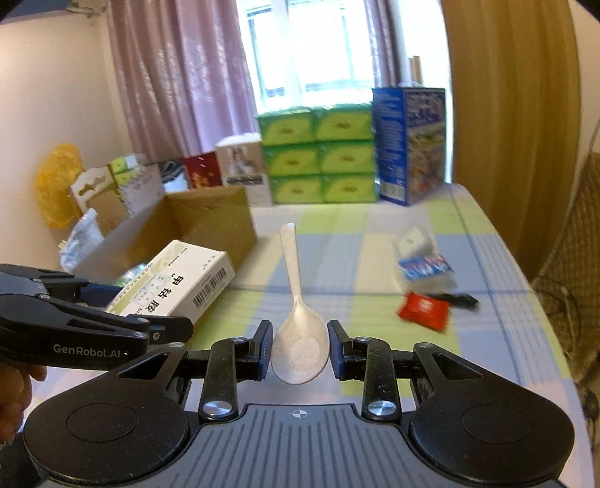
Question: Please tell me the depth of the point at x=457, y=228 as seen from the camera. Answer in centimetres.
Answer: approximately 51.9 cm

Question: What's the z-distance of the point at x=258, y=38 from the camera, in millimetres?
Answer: approximately 1340 mm

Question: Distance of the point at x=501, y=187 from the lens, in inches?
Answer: approximately 26.3 in

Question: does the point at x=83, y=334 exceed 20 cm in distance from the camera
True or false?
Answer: false

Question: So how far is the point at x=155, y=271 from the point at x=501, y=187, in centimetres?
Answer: approximately 89.3 cm

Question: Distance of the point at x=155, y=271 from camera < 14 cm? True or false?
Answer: false

